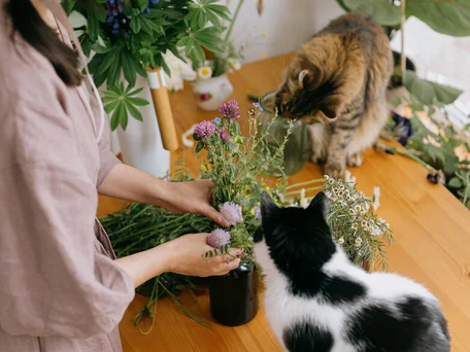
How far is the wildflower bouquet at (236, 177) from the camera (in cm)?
95.9
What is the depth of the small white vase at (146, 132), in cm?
140.7
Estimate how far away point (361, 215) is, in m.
1.00
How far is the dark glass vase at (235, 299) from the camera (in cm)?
110.3
